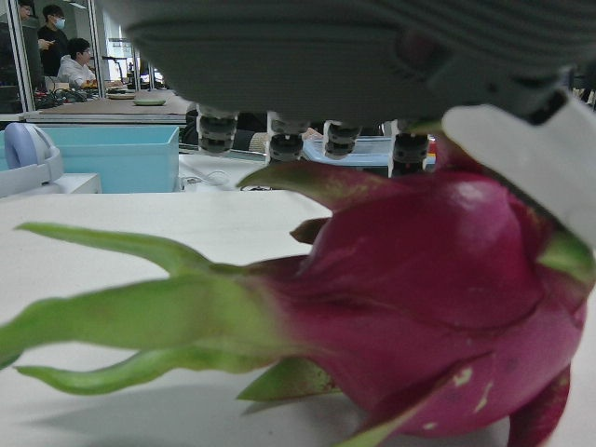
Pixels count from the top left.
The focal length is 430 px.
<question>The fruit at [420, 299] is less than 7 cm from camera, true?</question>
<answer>No</answer>
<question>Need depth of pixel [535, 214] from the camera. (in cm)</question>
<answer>10.2</answer>
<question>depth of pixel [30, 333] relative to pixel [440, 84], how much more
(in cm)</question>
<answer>2.9</answer>
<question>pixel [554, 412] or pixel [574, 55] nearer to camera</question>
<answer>pixel [574, 55]</answer>
